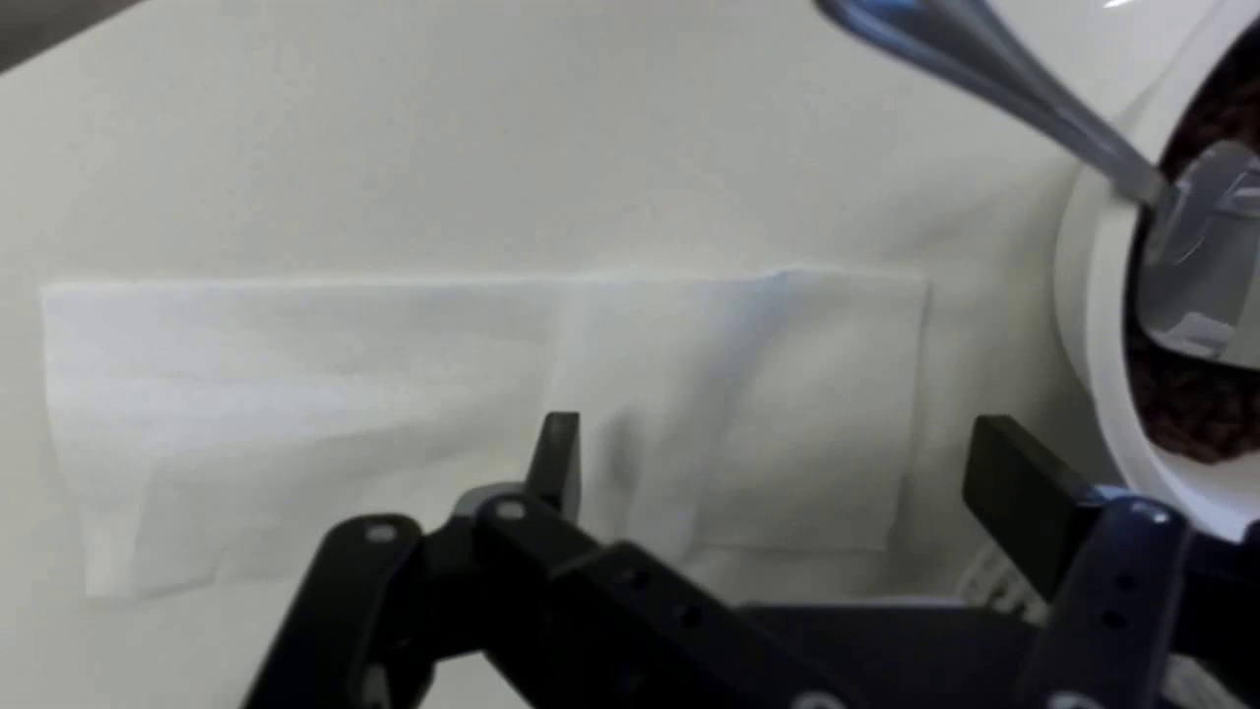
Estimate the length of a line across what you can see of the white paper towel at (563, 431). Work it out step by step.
True size ≈ 22.6 cm
Edge pixels: (54, 441), (912, 425)
Size in pixels = √((912 - 54)² + (441 - 425)²) = 858 px
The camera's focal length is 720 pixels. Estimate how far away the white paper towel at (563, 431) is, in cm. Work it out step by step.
Distance from the camera = focal length · true size / size in pixels = 720 · 22.6 / 858 = 19.0 cm
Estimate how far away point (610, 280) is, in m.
0.188
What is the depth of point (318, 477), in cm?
19.1
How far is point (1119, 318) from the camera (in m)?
0.145
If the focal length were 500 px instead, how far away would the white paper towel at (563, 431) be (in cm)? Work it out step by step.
Distance from the camera = focal length · true size / size in pixels = 500 · 22.6 / 858 = 13.2 cm
